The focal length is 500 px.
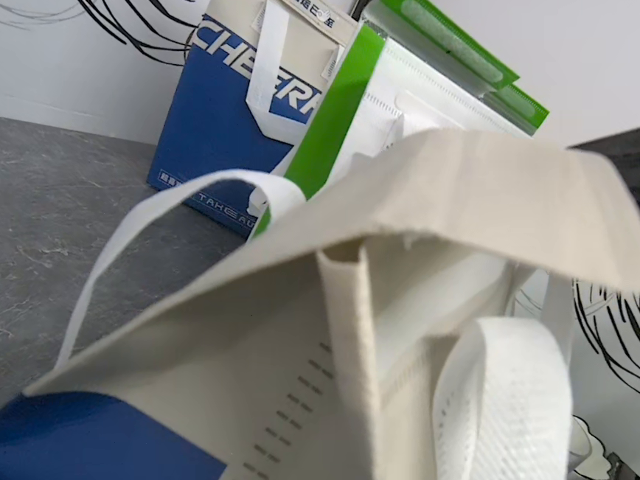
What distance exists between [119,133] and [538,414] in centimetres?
74.2

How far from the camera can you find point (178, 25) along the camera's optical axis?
0.740 meters

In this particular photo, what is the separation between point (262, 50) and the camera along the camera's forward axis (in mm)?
573

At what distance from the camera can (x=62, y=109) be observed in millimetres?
689

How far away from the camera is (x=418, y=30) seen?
0.317 metres

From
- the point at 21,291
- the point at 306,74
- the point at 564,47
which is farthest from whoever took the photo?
the point at 564,47

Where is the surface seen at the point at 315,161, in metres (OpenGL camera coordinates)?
(-0.001, 0.043, -0.321)

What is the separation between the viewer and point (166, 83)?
766 mm

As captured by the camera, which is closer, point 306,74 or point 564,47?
point 306,74

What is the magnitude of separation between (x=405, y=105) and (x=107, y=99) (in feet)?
1.794

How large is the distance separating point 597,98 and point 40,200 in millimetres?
688

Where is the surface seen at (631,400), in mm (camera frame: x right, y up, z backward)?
(450, -215, -636)

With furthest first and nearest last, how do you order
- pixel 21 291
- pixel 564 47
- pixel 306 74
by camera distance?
pixel 564 47, pixel 306 74, pixel 21 291

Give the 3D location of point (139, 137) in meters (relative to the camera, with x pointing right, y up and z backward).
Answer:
(-0.247, 0.128, -0.775)

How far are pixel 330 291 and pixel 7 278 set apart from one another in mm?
404

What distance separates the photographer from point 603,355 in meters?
0.661

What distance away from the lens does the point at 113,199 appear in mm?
575

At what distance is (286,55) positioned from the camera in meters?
0.583

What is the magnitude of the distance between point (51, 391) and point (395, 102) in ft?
0.727

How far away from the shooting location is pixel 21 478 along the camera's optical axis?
110mm

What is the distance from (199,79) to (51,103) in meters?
0.212
